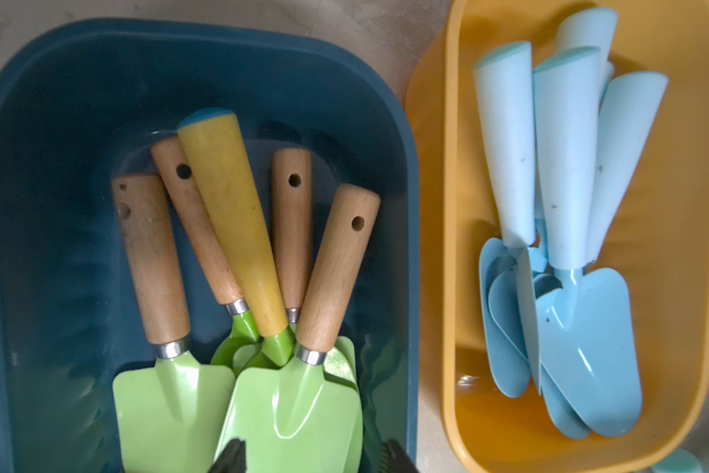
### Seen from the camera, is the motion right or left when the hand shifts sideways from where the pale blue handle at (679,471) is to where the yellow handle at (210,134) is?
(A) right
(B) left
(B)

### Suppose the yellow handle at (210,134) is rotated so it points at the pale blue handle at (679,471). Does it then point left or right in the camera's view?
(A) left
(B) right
(B)

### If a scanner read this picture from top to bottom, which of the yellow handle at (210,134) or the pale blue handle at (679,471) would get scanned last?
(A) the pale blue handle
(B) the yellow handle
(A)

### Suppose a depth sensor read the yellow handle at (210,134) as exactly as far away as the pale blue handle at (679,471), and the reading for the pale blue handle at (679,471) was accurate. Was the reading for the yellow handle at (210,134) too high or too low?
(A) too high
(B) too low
(A)

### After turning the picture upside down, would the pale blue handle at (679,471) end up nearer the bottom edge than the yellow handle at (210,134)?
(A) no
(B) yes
(A)

